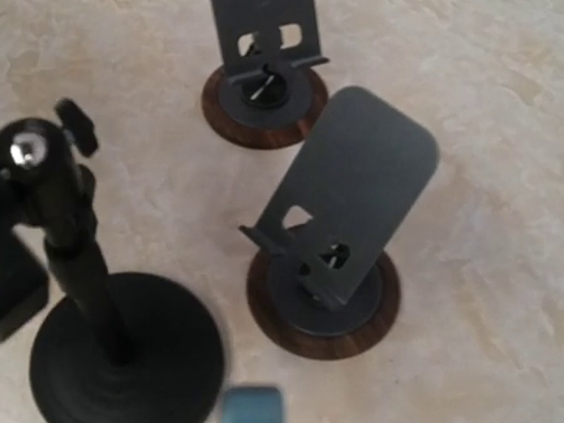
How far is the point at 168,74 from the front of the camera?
1.671 ft

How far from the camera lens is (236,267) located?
1.361ft

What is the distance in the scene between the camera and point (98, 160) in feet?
1.510

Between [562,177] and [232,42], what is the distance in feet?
0.829

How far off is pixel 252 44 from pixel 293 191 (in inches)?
5.46

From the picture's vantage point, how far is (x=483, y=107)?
1.643 ft

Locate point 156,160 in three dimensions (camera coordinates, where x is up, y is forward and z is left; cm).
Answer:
(3.6, 46.1, 8.8)

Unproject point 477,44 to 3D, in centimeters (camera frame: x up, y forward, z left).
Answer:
(14.0, 54.1, -16.4)

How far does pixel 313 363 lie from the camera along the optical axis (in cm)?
38.1

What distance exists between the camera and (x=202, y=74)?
51.0 centimetres

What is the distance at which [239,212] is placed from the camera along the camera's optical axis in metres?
0.439

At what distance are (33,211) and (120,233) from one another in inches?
8.64

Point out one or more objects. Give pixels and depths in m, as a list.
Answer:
- grey plate stand (343,212): 0.335 m

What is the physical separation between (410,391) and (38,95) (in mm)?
350

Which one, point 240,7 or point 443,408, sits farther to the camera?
point 240,7

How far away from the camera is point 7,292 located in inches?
7.10

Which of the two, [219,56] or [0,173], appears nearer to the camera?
[0,173]

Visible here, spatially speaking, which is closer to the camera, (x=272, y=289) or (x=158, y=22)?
(x=272, y=289)
